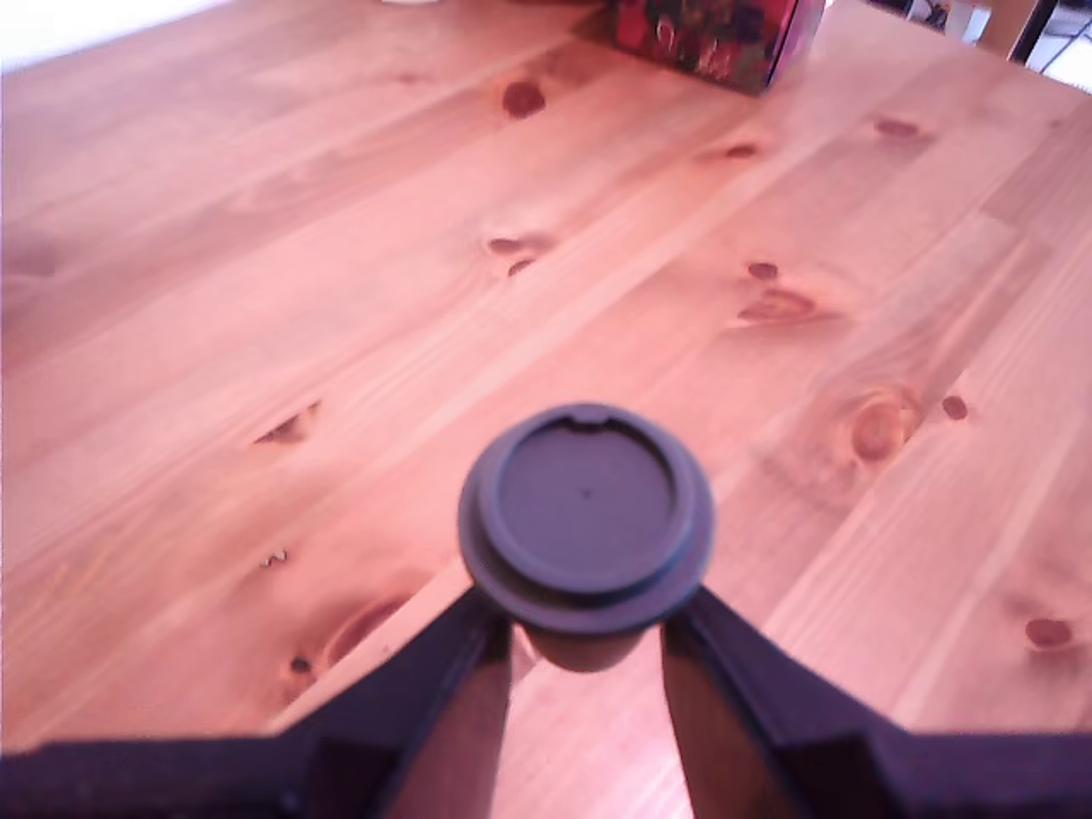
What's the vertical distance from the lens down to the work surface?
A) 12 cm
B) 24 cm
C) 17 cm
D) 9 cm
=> B)
